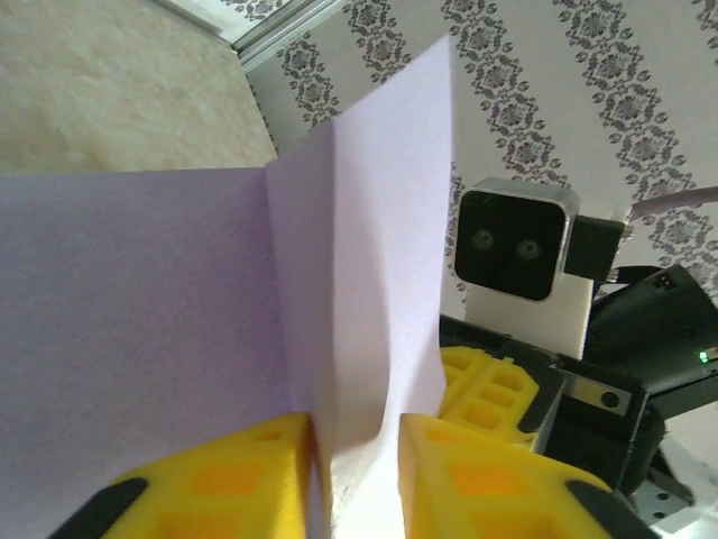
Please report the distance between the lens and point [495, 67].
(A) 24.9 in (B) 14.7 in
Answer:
(A) 24.9 in
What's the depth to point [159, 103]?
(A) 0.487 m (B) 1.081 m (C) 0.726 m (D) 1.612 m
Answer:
(A) 0.487 m
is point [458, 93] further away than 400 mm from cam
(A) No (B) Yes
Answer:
(B) Yes
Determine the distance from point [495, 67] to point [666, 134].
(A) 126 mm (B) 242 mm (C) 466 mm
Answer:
(B) 242 mm
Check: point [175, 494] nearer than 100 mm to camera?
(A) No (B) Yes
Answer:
(B) Yes
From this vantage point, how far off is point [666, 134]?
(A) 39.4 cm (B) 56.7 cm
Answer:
(B) 56.7 cm
